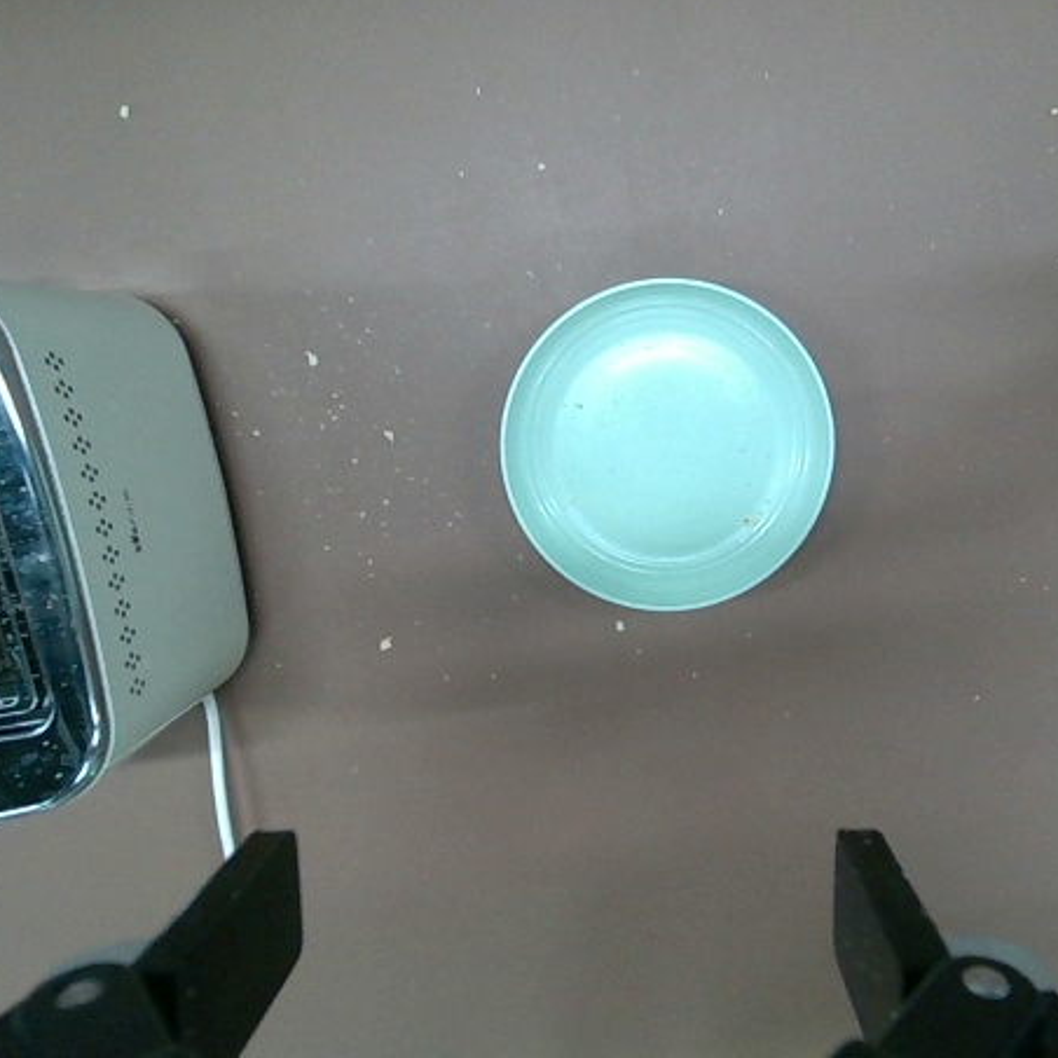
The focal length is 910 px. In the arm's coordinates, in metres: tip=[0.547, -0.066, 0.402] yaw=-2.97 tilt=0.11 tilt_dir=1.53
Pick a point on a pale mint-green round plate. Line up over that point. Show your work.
Pale mint-green round plate: at (670, 420)
Spot straight below the gripper: (625, 481)
Gap right in the picture ≈ 0.029 m
Gap up in the picture ≈ 0.038 m
Picture right, in the arm's axes = (cos(yaw), sin(yaw)) = (cos(-2.97), sin(-2.97)) = (-0.985, -0.171)
Picture up, in the arm's axes = (-sin(yaw), cos(yaw)) = (0.171, -0.985)
Move = gap right × picture right + gap up × picture up = 0.029 × (-0.985, -0.171) + 0.038 × (0.171, -0.985) = (-0.022, -0.042) m
Target = tip + move = (0.547, -0.066) + (-0.022, -0.042) = (0.525, -0.108) m
Length of the move = √((-0.022)² + (-0.042)²) = 0.047 m
Lined up before the move (within 0.02 m)? 0.047 ≥ 0.02, so no
